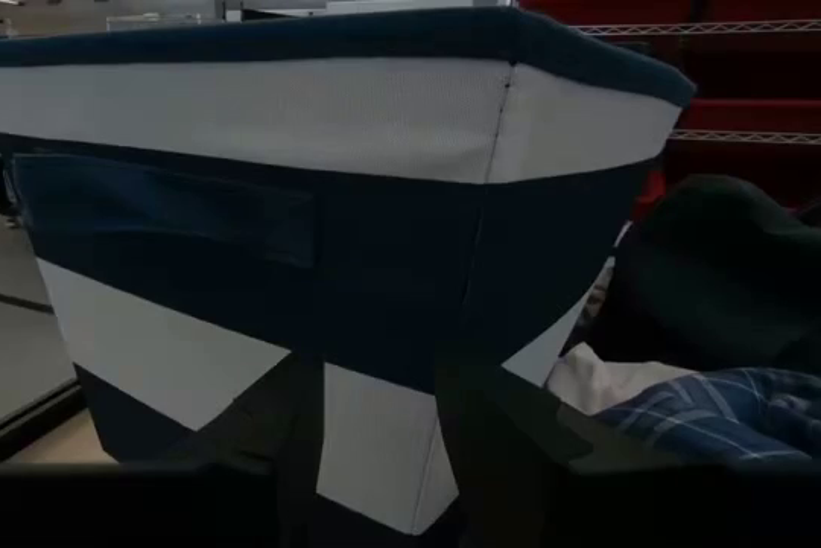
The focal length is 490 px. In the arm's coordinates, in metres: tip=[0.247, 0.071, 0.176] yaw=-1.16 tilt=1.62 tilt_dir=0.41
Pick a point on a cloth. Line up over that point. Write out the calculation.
Cloth: pixel (730, 416)
Spot straight below the gripper: (386, 365)
Gap right in the picture ≈ 0.137 m
Gap up in the picture ≈ 0.058 m (as if seen from straight overhead; perspective puts the point's pixel below the landing spot)
Picture right, in the arm's axes = (cos(yaw), sin(yaw)) = (cos(-1.16), sin(-1.16)) = (0.399, -0.917)
Picture up, in the arm's axes = (-sin(yaw), cos(yaw)) = (0.917, 0.399)
Move = gap right × picture right + gap up × picture up = 0.137 × (0.399, -0.917) + 0.058 × (0.917, 0.399) = (0.108, -0.102) m
Target = tip + move = (0.247, 0.071) + (0.108, -0.102) = (0.355, -0.031) m
Distance to move = √(0.108² + (-0.102)²) = 0.149 m
Lined up already (within 0.02 m)? 0.149 ≥ 0.02, so no
